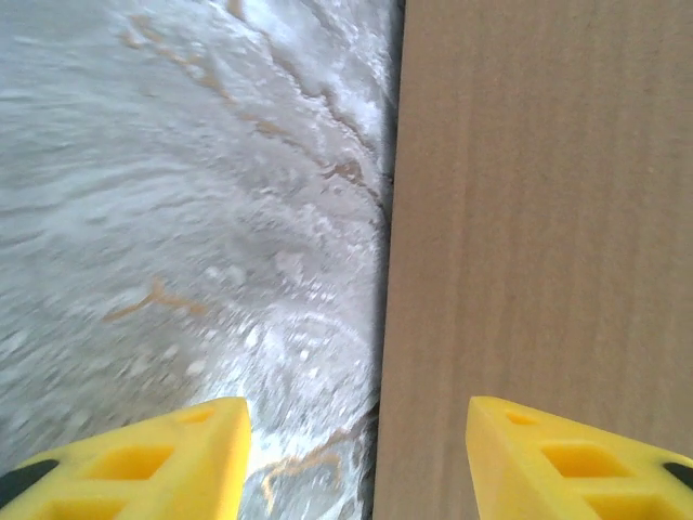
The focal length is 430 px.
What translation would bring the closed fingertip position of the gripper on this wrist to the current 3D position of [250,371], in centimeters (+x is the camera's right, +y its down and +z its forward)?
(-2.7, -0.6, 1.7)

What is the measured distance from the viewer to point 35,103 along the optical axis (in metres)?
0.07

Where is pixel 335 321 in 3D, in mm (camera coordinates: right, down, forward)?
(-5, 18, 128)

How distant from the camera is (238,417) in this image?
8.6 centimetres

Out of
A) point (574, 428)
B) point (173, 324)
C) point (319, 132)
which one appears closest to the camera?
point (574, 428)

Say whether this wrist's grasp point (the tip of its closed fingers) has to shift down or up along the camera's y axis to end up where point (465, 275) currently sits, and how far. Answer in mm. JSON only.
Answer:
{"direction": "up", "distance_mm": 31}

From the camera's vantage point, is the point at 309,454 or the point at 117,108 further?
the point at 309,454

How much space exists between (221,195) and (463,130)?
0.07 meters

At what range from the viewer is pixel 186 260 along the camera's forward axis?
0.10 meters

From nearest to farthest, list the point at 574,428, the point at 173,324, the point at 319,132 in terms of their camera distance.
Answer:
1. the point at 574,428
2. the point at 173,324
3. the point at 319,132

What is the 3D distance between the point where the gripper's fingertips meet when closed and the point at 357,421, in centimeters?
4.9

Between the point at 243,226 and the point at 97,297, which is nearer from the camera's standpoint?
the point at 97,297

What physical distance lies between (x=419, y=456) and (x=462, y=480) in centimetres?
1.5

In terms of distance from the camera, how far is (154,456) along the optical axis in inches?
2.81

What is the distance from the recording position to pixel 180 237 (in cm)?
9.4

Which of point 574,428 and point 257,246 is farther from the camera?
point 257,246

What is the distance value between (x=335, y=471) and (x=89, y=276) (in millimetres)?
94

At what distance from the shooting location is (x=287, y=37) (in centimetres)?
10.8

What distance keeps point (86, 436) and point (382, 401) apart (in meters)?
0.09

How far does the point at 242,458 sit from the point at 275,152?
2.84 inches

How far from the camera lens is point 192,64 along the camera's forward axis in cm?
9.2

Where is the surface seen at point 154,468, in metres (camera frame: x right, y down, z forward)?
(-0.034, 0.036, 0.072)

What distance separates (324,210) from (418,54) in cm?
5.7

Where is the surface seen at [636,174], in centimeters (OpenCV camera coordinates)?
(6.6, -2.0, 9.7)

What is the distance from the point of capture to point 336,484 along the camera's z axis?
13.5 cm

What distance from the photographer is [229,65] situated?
0.321ft

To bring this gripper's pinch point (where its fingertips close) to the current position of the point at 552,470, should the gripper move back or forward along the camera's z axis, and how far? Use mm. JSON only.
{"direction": "back", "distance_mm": 32}
